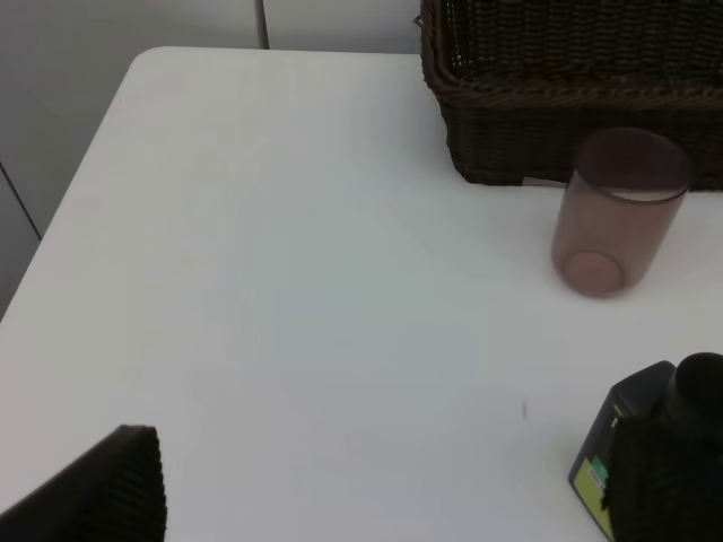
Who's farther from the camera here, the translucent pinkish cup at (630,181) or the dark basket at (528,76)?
dark basket
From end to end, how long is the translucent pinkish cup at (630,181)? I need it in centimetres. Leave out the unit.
10.8
